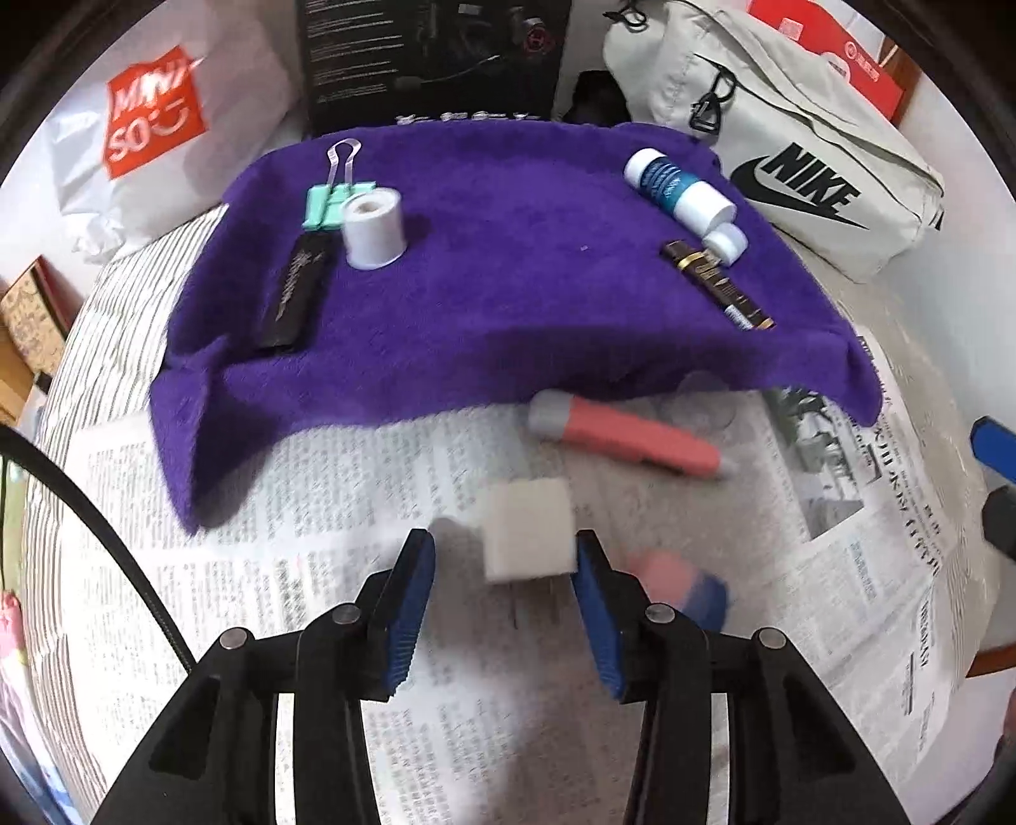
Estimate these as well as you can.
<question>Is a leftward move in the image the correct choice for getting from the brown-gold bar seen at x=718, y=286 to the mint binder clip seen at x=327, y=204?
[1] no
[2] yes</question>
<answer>2</answer>
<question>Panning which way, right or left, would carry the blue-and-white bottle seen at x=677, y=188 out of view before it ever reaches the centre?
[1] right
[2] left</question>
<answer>2</answer>
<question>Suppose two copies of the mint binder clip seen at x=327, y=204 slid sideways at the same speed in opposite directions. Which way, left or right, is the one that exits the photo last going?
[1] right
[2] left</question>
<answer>1</answer>
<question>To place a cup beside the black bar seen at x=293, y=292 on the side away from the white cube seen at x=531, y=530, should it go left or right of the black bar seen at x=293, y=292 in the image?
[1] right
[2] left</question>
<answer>2</answer>
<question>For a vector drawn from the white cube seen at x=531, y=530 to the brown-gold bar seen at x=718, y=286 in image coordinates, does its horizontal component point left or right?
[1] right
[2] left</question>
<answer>1</answer>
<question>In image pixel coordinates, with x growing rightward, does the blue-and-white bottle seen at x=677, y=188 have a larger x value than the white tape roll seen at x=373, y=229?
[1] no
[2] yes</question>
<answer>2</answer>
